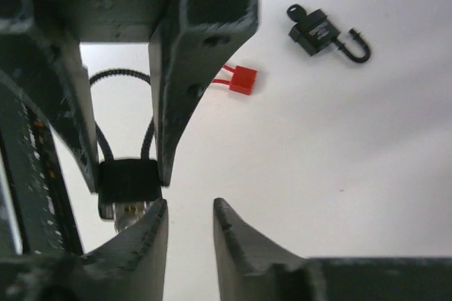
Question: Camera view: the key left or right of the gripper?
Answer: left

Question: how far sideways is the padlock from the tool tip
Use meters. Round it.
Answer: right 0.17

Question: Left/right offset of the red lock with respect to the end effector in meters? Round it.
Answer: right 0.07

